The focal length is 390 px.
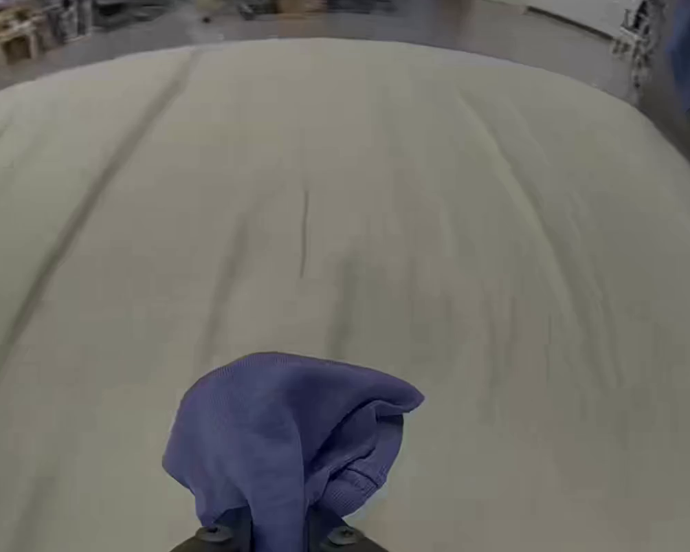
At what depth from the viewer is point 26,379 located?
201 millimetres

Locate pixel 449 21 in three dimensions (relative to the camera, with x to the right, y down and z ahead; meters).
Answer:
(1.077, -2.461, 3.260)

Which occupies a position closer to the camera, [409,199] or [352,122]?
[409,199]

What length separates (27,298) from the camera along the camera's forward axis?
24.7cm

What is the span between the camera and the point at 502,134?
448mm

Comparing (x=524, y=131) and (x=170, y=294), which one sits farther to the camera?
(x=524, y=131)

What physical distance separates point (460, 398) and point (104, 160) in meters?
0.43

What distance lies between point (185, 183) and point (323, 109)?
201 mm

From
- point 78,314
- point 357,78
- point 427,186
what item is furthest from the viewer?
point 357,78

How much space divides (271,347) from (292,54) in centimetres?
57.8

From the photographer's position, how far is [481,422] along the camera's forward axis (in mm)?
211

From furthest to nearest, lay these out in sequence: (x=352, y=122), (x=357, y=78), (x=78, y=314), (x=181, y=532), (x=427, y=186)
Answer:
1. (x=357, y=78)
2. (x=352, y=122)
3. (x=427, y=186)
4. (x=78, y=314)
5. (x=181, y=532)

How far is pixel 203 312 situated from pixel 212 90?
397 mm

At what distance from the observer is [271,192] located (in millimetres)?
334

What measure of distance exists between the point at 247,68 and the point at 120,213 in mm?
378

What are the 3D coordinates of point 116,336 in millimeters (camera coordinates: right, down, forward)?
(-154, 37, 230)

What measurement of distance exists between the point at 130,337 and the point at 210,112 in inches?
13.02

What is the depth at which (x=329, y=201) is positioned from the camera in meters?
0.33

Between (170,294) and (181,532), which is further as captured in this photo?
(170,294)

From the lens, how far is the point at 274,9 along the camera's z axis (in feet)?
9.62

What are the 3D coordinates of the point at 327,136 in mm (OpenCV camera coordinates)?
(-15, -150, 406)

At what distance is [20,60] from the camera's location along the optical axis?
3135mm

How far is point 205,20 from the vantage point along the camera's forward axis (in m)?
3.01
